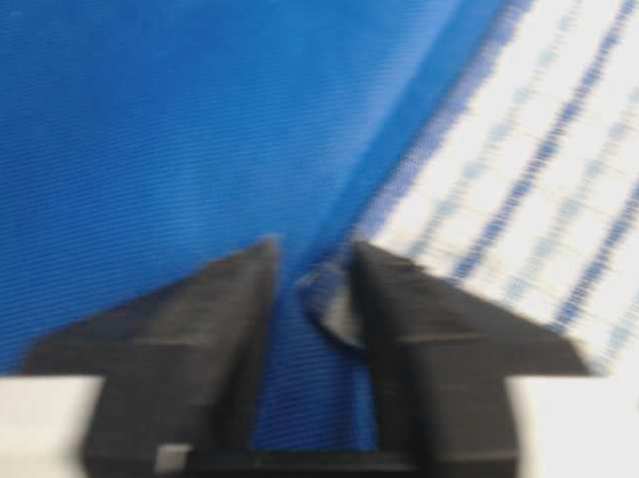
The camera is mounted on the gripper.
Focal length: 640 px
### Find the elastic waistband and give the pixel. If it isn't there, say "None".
None

### Find the distance between the spot at (423, 340) and the camera.
Judging by eye, the spot at (423, 340) is 4.3 inches from the camera.

### What's the spatial distance between the spot at (485, 313) and the spot at (569, 259)?
Measured in 3D, the distance from the spot at (485, 313) to the spot at (569, 259) is 2.6 inches.

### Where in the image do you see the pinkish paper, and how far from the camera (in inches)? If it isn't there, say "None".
None

### Calculate the distance from the spot at (243, 138) to the towel near (335, 300). If it isn't there, say "None".
The vector from the spot at (243, 138) to the towel near (335, 300) has a length of 2.0 inches.

